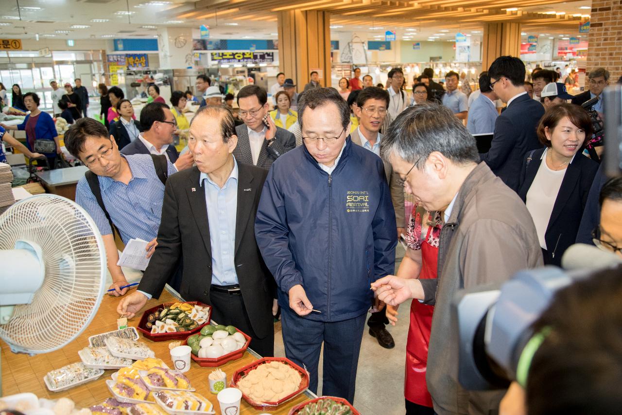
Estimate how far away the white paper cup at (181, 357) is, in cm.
179.7
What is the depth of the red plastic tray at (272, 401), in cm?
167.1
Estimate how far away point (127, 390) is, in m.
1.562
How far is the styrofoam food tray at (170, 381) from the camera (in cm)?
159.6
